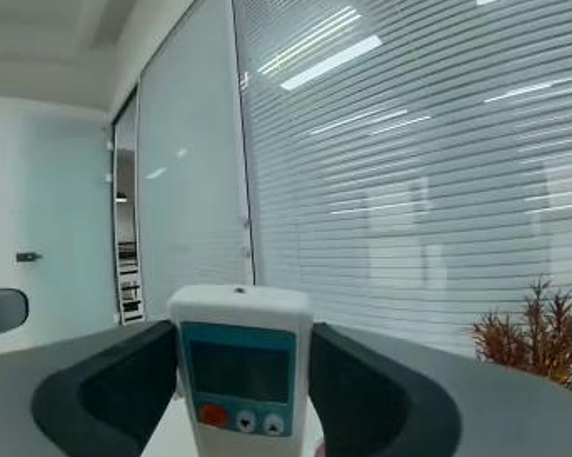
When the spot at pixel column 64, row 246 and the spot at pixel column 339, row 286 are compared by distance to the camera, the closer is the spot at pixel column 339, row 286.
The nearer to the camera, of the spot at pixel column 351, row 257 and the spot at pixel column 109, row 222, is the spot at pixel column 351, row 257.
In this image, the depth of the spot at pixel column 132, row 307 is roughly 2.3m.
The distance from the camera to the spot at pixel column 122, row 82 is 1.8m.
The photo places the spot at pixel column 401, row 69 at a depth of 0.5m.
